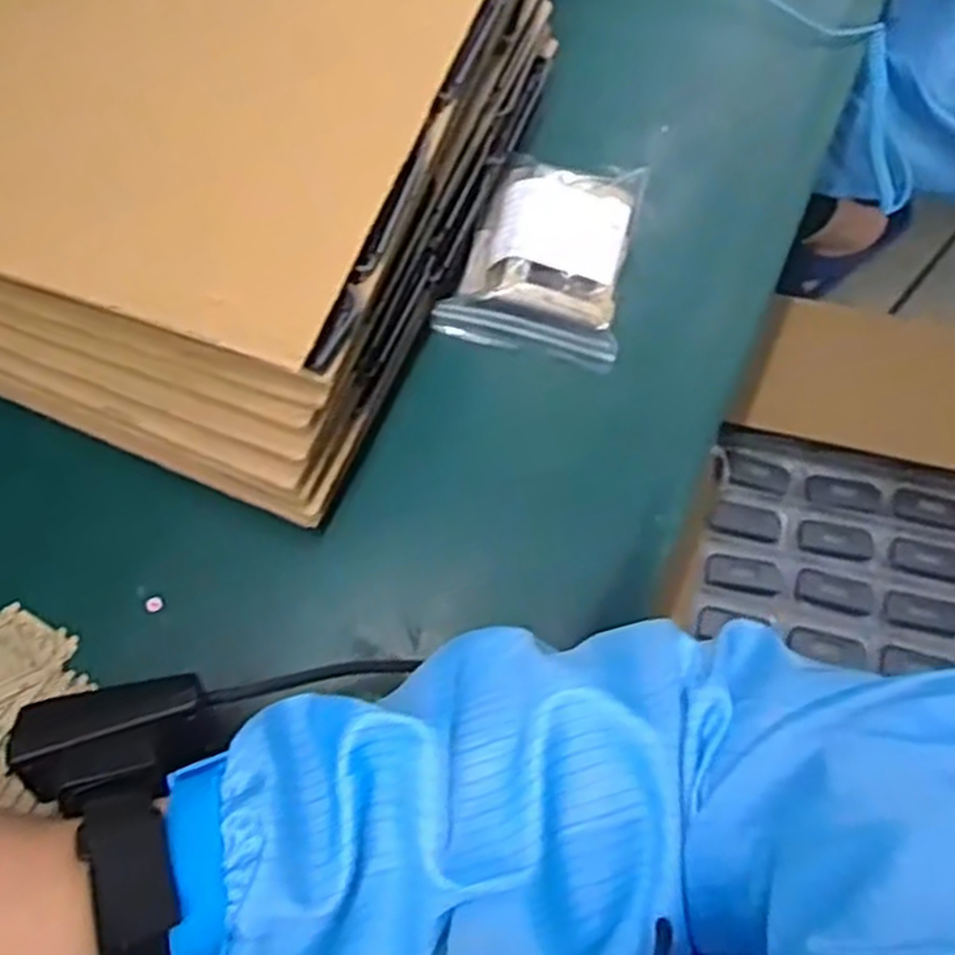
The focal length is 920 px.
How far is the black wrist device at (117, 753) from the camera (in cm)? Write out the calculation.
Endpoints: (7, 766), (199, 728)
Actual size ≈ 7.0 cm
Size in pixels = sqrt((199 - 7)^2 + (766 - 728)^2) = 196 px
Depth = focal length * actual size / size in pixels = 920 * 7.0 / 196 = 32.9 cm
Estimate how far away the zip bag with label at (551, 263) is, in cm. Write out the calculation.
Endpoints: (543, 163), (512, 349)
Actual size ≈ 9.4 cm
Size in pixels = sqrt((543 - 512)^2 + (349 - 163)^2) = 189 px
Depth = focal length * actual size / size in pixels = 920 * 9.4 / 189 = 45.8 cm
